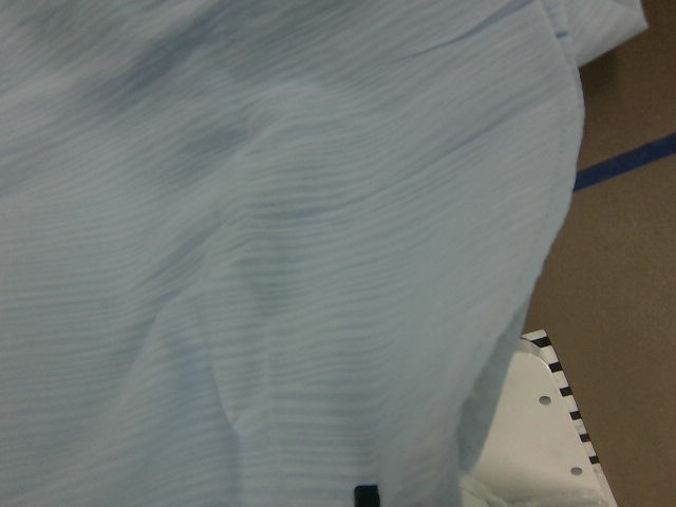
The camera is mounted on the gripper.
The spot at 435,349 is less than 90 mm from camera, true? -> No
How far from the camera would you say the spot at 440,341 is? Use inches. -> 7.9 in or so.
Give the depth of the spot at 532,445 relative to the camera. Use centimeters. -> It's about 31.6 cm away.
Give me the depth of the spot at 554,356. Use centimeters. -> It's roughly 29.6 cm from the lens.
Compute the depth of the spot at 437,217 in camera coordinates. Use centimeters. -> It's about 22.3 cm away.
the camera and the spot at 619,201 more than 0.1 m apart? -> Yes
